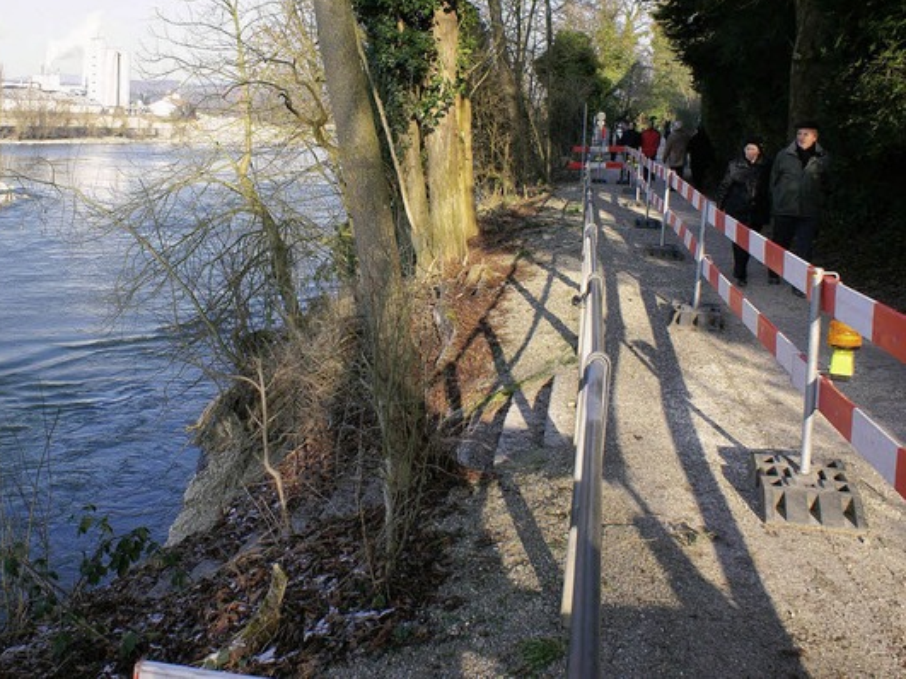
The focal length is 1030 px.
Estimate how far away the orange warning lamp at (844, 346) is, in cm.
579.7
